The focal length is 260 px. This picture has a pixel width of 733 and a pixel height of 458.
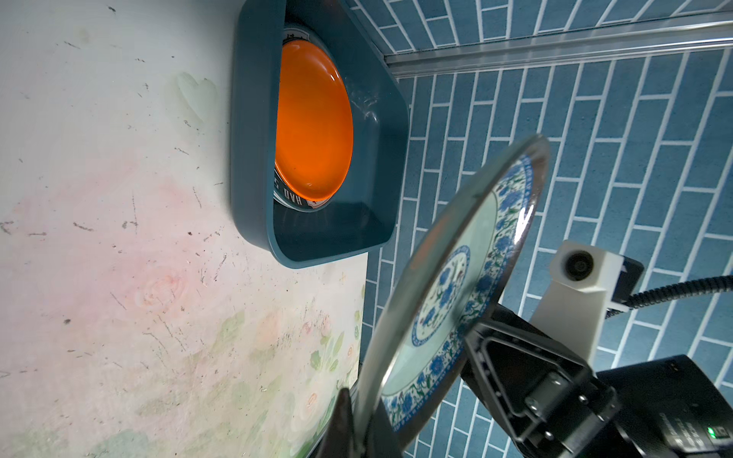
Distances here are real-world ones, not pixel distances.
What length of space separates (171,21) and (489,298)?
30.1 cm

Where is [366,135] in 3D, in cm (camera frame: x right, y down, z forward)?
(1.5, -18.8, 46.9)

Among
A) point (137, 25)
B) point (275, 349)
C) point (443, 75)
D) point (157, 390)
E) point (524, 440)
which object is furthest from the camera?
point (443, 75)

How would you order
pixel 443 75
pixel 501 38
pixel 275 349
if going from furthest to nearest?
1. pixel 443 75
2. pixel 501 38
3. pixel 275 349

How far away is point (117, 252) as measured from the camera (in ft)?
0.609

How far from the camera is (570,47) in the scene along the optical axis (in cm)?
41.3

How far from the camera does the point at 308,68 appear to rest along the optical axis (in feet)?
0.918

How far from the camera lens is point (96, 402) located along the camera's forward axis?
0.191 meters

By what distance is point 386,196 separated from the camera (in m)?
0.492

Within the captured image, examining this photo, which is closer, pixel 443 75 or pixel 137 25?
pixel 137 25

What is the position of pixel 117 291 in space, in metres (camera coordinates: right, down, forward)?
(-0.178, 0.031, 0.190)

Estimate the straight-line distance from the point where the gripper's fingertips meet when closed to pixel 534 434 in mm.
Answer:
131

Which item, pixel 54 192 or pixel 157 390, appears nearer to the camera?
pixel 54 192

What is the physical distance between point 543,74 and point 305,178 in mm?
466

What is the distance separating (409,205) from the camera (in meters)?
0.604

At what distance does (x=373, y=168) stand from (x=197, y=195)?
0.329 metres

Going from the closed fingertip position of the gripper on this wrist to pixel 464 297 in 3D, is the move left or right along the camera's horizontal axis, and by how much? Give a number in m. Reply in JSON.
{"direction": "right", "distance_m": 0.067}

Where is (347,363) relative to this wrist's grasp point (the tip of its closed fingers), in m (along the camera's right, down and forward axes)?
(-0.026, 0.214, 0.517)

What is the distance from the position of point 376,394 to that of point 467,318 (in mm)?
128

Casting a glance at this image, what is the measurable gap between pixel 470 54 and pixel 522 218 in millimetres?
454

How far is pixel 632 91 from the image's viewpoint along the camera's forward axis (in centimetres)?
40.9

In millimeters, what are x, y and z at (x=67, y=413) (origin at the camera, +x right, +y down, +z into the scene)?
(-202, 109, 177)

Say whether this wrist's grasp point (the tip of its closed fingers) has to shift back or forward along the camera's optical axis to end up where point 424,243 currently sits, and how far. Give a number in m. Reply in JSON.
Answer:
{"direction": "back", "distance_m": 0.019}

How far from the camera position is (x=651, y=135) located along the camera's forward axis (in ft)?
1.342

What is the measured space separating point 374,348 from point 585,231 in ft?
1.883

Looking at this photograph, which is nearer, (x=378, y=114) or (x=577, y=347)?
(x=577, y=347)

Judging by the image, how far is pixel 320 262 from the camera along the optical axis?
304 millimetres
